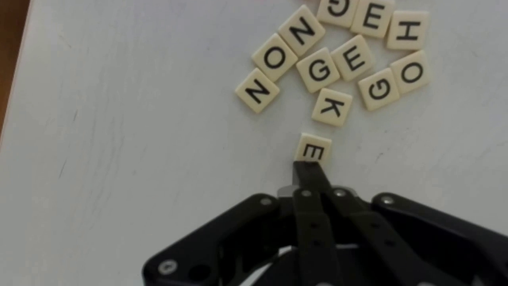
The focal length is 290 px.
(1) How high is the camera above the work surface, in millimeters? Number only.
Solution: 170
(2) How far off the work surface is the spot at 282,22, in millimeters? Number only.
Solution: 0
